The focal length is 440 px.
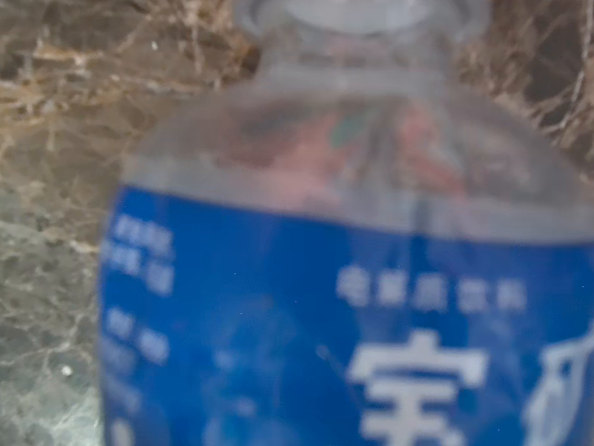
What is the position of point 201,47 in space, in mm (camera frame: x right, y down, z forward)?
(-19, -33, 90)

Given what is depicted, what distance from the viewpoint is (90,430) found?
101mm

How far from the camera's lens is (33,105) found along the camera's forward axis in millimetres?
92

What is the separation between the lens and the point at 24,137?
0.093 meters

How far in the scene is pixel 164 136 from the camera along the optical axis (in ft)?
0.289

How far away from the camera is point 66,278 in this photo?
96 millimetres

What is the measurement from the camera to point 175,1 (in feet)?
0.292

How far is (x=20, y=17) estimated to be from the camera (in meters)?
0.090

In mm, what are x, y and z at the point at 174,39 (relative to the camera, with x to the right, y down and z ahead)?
(-24, -34, 90)

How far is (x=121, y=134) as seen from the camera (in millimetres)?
92

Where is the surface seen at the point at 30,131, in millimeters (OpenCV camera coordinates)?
(-55, -17, 93)

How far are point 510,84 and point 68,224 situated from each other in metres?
0.097

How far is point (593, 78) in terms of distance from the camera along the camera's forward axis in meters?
0.088

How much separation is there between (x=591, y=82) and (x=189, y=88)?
83 mm

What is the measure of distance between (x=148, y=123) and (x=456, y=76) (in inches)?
2.50
